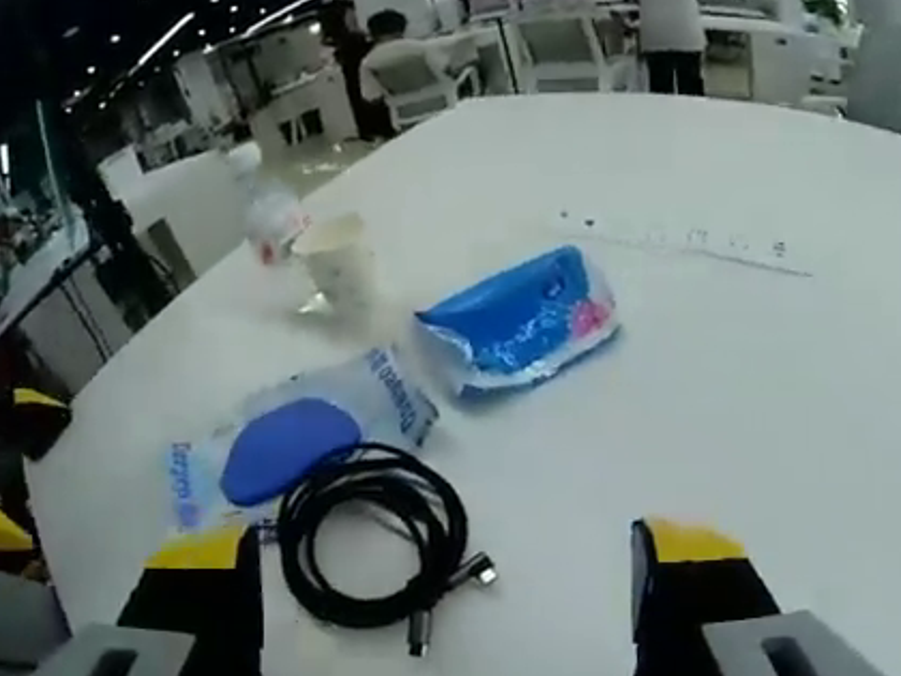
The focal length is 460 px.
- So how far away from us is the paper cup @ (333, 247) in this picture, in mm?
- 363 mm
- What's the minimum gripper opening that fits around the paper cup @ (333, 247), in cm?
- 5.6 cm
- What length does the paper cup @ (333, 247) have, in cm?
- 8.4 cm
